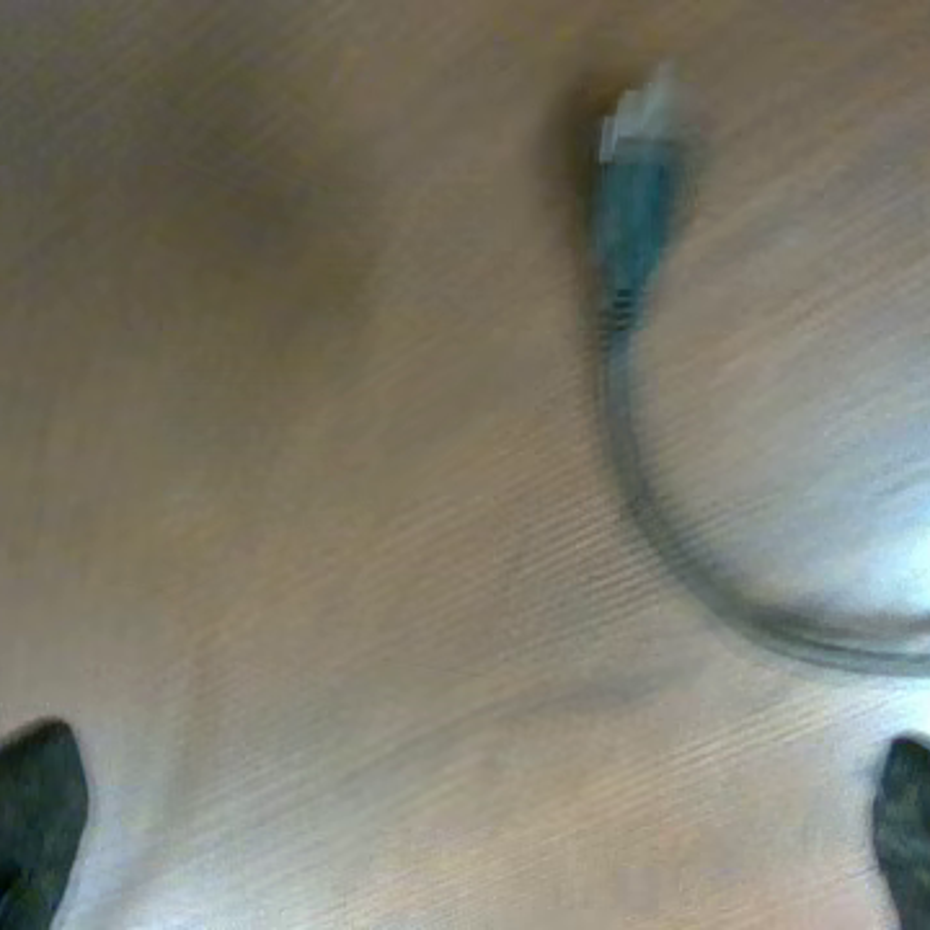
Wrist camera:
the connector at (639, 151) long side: 6 cm.
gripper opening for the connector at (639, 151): 2 cm.
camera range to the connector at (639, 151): 19 cm.
